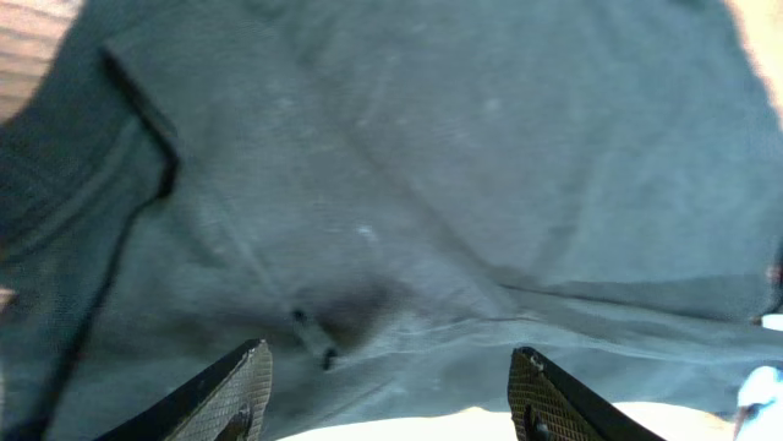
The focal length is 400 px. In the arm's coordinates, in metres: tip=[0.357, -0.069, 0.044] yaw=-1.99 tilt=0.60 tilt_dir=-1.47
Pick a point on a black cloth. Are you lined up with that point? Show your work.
Black cloth: at (406, 185)
Going straight down, the gripper lands at: (309, 290)
Error right in the picture ≈ 0.042 m
Error up in the picture ≈ 0.036 m
Picture right, in the arm's axes = (cos(yaw), sin(yaw)) = (cos(-1.99), sin(-1.99)) = (-0.407, -0.913)
Picture up, in the arm's axes = (-sin(yaw), cos(yaw)) = (0.913, -0.407)
Move = error right · picture right + error up · picture up = 0.042 · (-0.407, -0.913) + 0.036 · (0.913, -0.407) = (0.016, -0.053) m
Target = tip + move = (0.357, -0.069) + (0.016, -0.053) = (0.373, -0.122) m
Distance to move = √(0.016² + (-0.053)²) = 0.055 m
Lined up (within 0.02 m)? 0.055 ≥ 0.02, so no
